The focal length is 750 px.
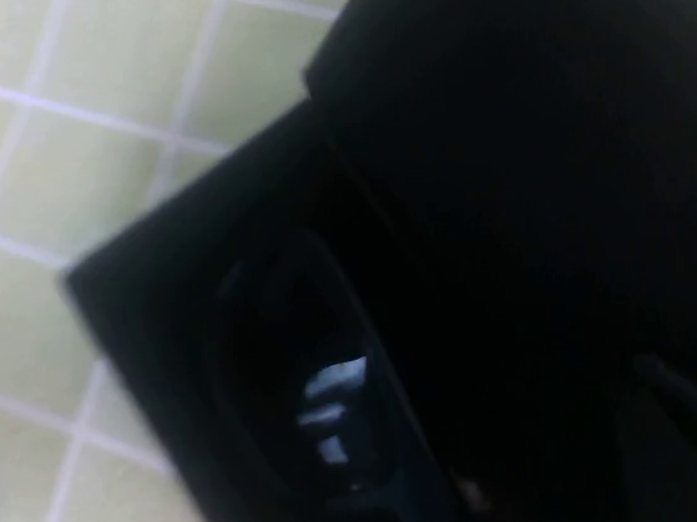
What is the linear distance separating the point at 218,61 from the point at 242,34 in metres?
0.011

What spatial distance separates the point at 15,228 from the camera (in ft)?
0.763

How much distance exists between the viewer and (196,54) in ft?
0.738

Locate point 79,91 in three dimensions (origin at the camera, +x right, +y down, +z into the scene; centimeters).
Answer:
(-8.3, -5.2, 23.4)

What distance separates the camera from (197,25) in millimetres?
228

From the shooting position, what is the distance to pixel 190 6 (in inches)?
9.07

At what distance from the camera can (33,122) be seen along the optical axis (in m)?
0.238

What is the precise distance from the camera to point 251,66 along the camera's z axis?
218 mm

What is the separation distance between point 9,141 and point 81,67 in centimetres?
3.3

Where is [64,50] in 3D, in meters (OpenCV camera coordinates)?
(-0.089, -0.066, 0.241)

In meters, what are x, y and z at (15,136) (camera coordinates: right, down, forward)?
(-0.104, -0.039, 0.239)

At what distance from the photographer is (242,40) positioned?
22.1 centimetres

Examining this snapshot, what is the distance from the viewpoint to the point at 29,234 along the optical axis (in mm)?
231

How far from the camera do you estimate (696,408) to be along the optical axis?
0.097 m
